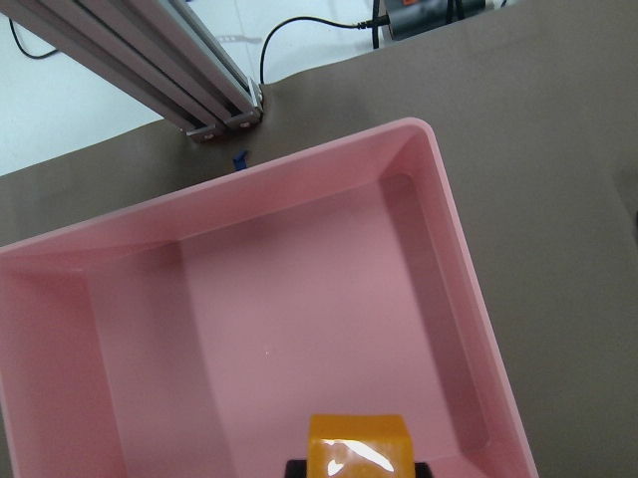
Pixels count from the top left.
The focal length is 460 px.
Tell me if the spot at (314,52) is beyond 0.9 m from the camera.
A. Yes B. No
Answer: B.
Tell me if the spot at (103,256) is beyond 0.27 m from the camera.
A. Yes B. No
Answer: A.
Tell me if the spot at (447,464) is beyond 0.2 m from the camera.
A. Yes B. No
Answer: A.
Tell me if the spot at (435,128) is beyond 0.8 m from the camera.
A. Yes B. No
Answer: B.
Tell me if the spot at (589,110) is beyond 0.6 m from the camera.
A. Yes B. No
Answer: B.
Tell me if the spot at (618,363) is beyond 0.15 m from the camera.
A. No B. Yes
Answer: B.
